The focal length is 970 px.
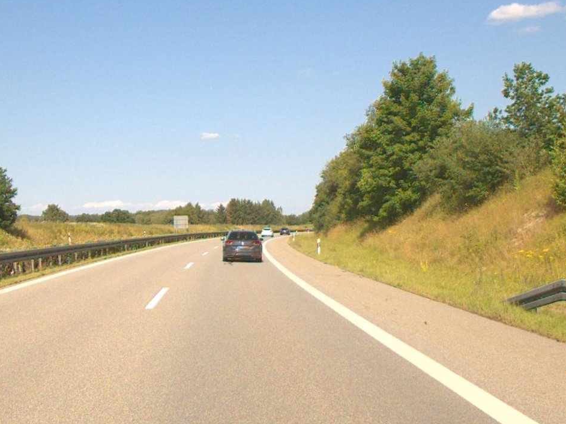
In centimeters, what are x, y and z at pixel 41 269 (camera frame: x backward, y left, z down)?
(-3078, 777, 177)

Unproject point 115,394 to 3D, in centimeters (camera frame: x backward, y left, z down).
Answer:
(-878, 153, 159)

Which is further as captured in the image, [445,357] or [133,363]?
[445,357]

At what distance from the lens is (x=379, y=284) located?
26.5 meters

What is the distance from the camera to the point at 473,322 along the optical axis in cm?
1616

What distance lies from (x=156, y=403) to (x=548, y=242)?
23.8 m

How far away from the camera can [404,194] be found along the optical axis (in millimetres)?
63021

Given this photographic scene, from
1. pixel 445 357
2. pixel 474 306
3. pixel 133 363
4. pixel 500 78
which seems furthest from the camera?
pixel 500 78

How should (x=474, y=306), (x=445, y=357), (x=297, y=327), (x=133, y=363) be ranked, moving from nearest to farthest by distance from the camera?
1. (x=133, y=363)
2. (x=445, y=357)
3. (x=297, y=327)
4. (x=474, y=306)

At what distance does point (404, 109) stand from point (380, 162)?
3685 mm

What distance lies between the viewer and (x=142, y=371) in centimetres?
1018

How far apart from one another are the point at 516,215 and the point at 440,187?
14.1 metres

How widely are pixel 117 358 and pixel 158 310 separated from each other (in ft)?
21.4

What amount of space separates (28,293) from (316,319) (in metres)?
7.99

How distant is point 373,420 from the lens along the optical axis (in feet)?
25.7

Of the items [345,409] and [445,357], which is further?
[445,357]

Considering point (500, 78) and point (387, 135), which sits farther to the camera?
point (387, 135)

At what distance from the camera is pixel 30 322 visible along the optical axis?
49.9ft

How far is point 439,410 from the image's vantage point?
8.39 metres

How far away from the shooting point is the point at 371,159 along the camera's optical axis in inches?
2615

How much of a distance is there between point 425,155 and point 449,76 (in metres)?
6.62

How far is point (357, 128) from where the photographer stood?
255 feet

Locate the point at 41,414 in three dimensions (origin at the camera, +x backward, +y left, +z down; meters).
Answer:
(-7.84, 1.98, 1.58)
